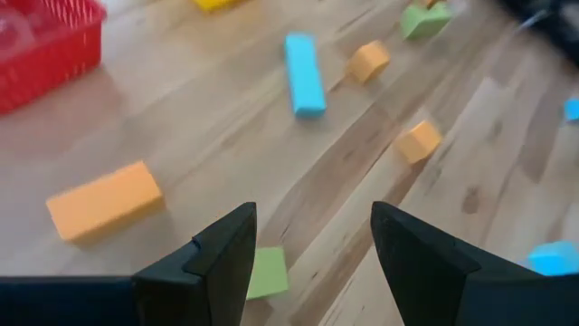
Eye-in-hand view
1. in the photo, which way should the gripper shift sideways to get in line with the orange cube @ (419, 141)?
right
2. Would translating the gripper in the image's +x direction increase its horizontal distance from the red bin @ (34, 71)? (Y/N)
Y.
3. Without touching the camera, which way should the light green block @ (422, 22) be moved sideways so that it's centred horizontally in the frame?
left
4. Is a 0.2 metres forward movement of the gripper going to overshoot the red bin @ (34, 71) with the fingertips? (Y/N)
Y.
5. Hey, if I want the gripper to line up with the light green block @ (422, 22), should it head down or up in the picture?
up
6. Benchmarked against the orange cube @ (419, 141), is the red bin @ (34, 71) farther or closer from the viewer's standpoint?
closer
7. Camera-relative depth: does the red bin @ (34, 71) move closer or farther to get to the light green block @ (422, 22)?
farther
